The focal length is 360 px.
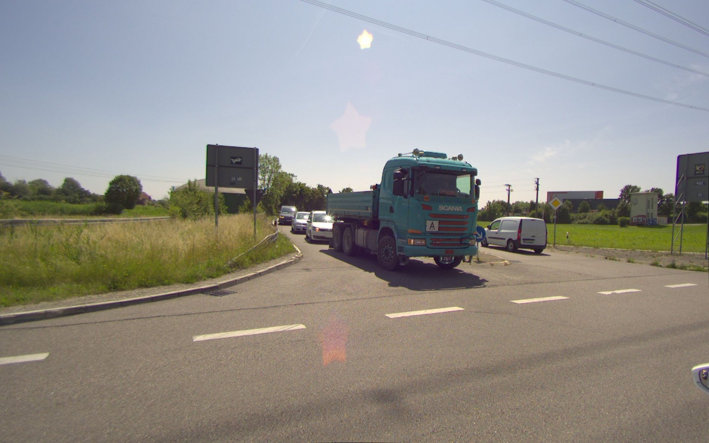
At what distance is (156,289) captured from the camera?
23.5 ft

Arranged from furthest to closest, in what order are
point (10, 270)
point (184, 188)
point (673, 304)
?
1. point (184, 188)
2. point (673, 304)
3. point (10, 270)

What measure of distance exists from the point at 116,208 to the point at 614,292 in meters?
76.5

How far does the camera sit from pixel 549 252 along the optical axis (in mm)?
17684

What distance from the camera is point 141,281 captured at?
757 cm

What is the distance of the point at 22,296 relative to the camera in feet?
19.8

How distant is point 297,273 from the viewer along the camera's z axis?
9.59 m

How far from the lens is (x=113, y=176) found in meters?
67.5

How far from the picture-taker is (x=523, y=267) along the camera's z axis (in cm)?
1196

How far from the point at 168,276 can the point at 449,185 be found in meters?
8.29

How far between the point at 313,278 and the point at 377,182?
4200 millimetres

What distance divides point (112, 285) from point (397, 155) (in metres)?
7.69

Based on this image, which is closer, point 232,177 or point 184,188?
point 232,177

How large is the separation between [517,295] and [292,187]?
74264mm

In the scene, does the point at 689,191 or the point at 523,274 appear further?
the point at 689,191

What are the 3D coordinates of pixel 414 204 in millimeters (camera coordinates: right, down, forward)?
(1547, -520, 9847)

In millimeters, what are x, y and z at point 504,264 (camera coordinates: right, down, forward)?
(5150, 1342, 12732)

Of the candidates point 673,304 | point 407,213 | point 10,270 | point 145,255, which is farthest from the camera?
point 407,213

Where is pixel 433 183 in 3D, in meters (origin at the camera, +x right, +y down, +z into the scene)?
(2.46, -1.26, 11.79)

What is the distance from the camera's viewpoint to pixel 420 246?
994 centimetres

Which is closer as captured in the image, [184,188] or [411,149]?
[411,149]

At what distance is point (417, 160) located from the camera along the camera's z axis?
32.6ft

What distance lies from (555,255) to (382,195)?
9995 millimetres
